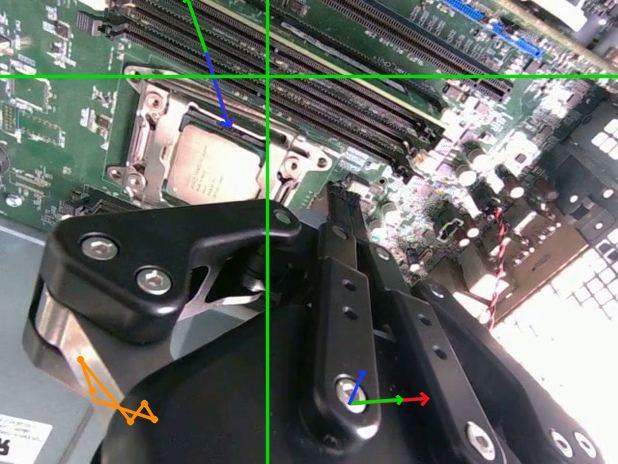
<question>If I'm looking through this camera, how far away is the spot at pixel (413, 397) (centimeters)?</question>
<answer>approx. 7.6cm</answer>
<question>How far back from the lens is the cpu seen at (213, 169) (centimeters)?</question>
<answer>approx. 18.8cm</answer>
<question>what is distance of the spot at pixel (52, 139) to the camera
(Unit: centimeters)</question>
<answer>approx. 19.4cm</answer>
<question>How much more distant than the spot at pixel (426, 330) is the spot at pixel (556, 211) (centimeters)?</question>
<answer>approx. 10.1cm</answer>
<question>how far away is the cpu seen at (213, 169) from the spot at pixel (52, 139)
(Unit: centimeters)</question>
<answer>approx. 8.6cm</answer>
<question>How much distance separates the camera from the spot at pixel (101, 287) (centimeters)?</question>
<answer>approx. 6.6cm</answer>
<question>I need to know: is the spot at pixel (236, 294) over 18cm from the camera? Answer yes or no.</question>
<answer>no</answer>
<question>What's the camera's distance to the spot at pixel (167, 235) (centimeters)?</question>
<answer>approx. 8.4cm</answer>
